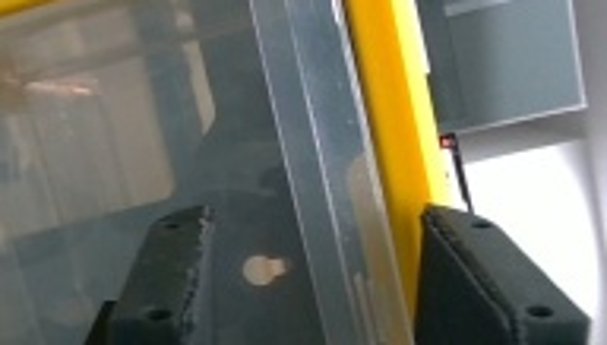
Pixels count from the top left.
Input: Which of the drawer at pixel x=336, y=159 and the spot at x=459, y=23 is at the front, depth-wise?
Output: Going with the drawer at pixel x=336, y=159.
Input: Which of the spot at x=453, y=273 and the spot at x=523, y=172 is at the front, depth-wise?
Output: Going with the spot at x=453, y=273.
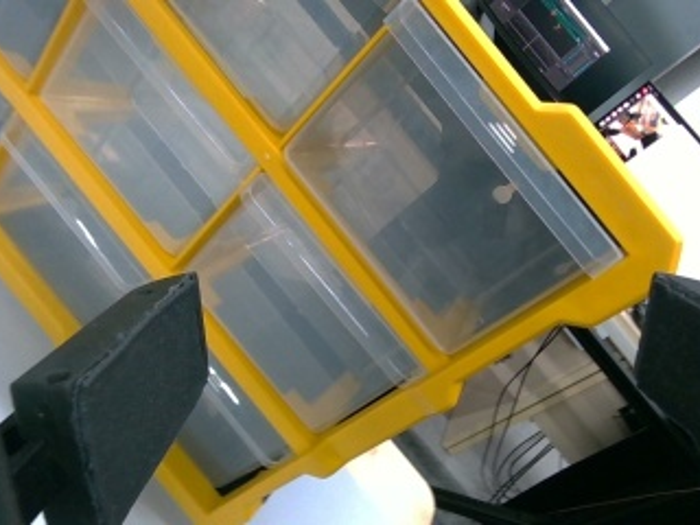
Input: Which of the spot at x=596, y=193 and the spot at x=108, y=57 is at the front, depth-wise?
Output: Going with the spot at x=596, y=193.
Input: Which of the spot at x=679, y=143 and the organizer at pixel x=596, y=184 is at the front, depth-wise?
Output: Going with the organizer at pixel x=596, y=184.
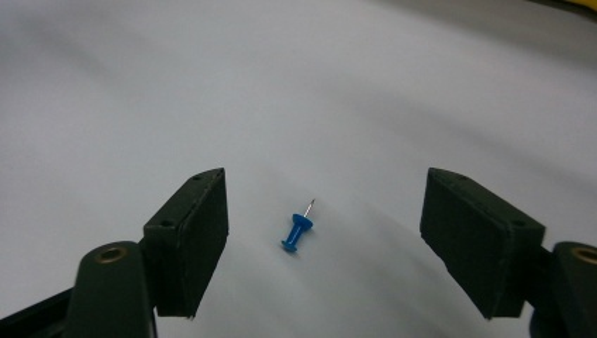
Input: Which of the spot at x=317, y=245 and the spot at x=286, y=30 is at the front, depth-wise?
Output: Going with the spot at x=317, y=245.
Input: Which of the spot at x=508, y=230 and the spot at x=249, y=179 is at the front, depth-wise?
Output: Going with the spot at x=508, y=230.
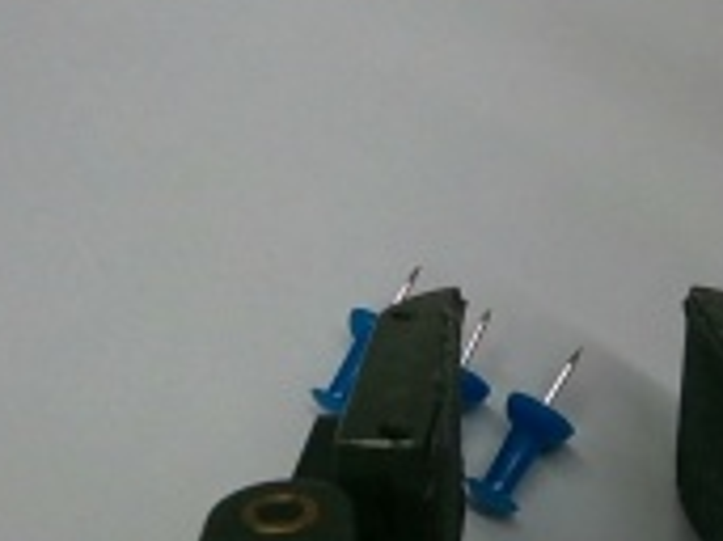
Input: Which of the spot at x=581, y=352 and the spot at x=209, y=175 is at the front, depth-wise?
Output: Going with the spot at x=581, y=352.
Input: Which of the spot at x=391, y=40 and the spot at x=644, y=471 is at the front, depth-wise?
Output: Going with the spot at x=644, y=471.
